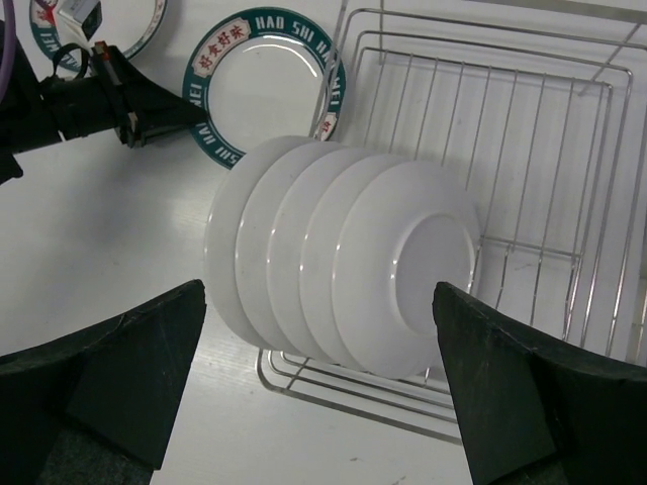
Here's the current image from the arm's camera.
Getting the rack seen at x=536, y=121 to the plate seen at x=409, y=236 means moving it which way on screen, right or left?
left
Can you tell me whether moving the gripper 20 centimetres forward would bring its fingertips beyond the rack seen at x=536, y=121?
no
which way does the plate seen at x=409, y=236 move in the image to get to the rack seen at x=536, y=121, up or down?
up
